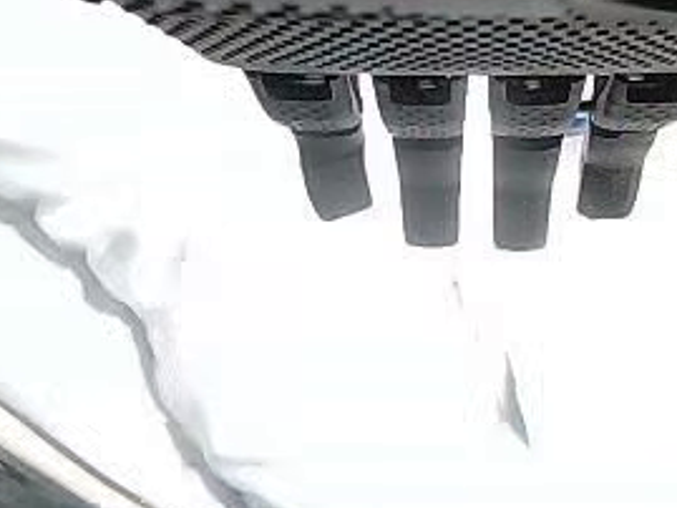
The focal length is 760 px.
<question>Distance of the spot at pixel (539, 23) from the lens? Answer in a sentence.</question>
<answer>It's 7.9 centimetres away.</answer>
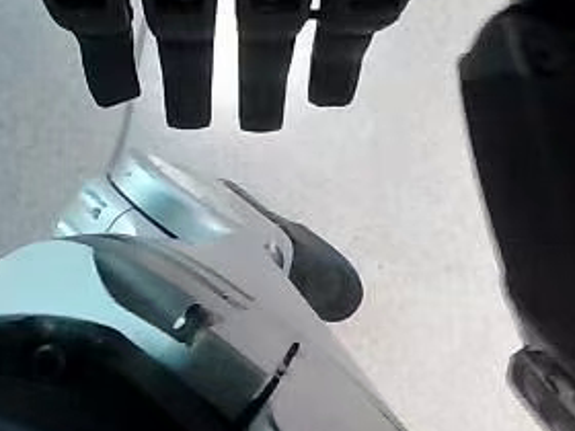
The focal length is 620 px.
<question>Distance of the spot at pixel (79, 122) from the lens? Answer in a sentence.</question>
<answer>It's 58.4 centimetres away.</answer>
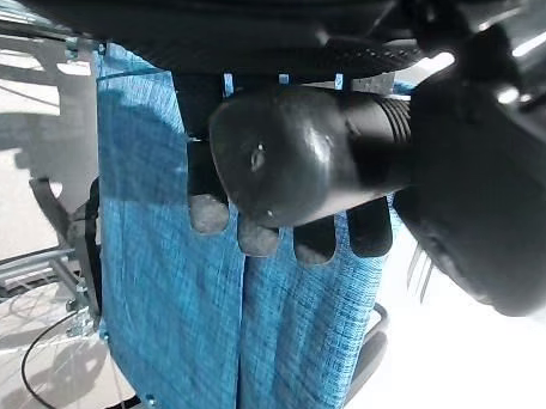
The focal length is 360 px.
<question>Distance of the spot at pixel (466, 201) from the lens? Answer in a sentence.</question>
<answer>It's 7.0 centimetres away.</answer>
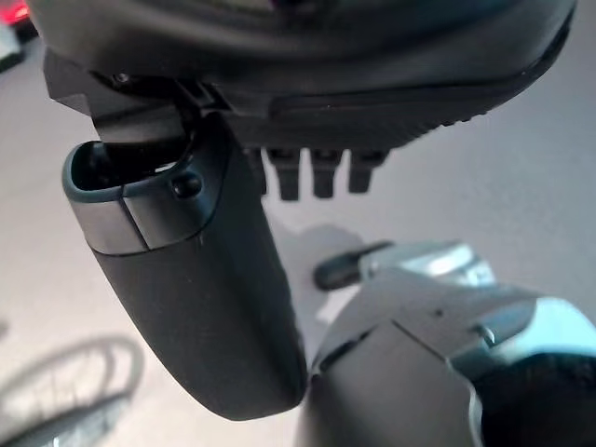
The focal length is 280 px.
<question>Distance of the spot at pixel (151, 307) from the lens? Answer in a sentence.</question>
<answer>It's 7.1 centimetres away.</answer>
